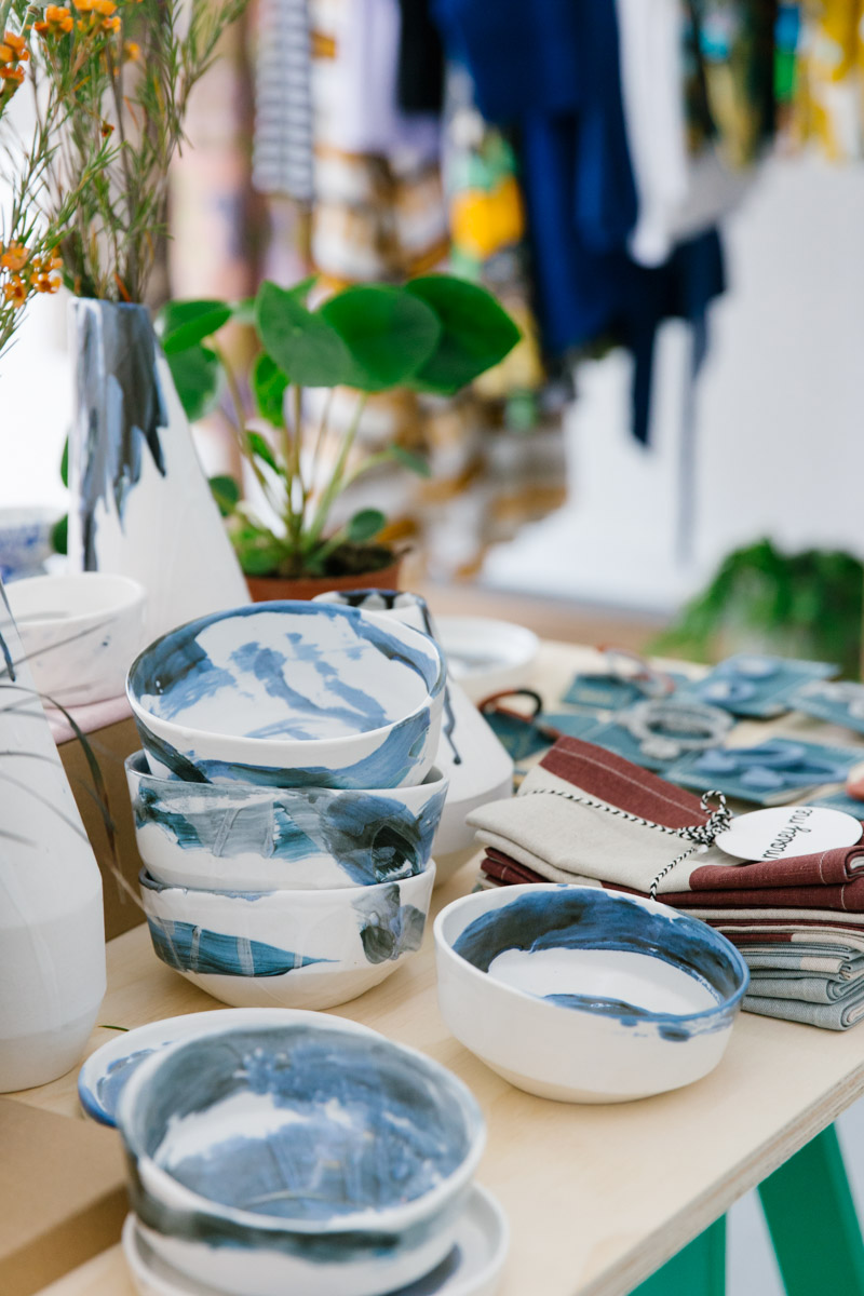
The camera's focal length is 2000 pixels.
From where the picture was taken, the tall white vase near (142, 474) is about 106 centimeters away.
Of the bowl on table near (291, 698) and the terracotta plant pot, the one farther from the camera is the terracotta plant pot.
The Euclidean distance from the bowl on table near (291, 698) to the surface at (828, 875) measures 28 centimeters.
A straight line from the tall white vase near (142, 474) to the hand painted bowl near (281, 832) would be 27 centimeters long.
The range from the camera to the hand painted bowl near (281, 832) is 88 centimeters.
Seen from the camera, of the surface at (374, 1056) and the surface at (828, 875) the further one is the surface at (828, 875).
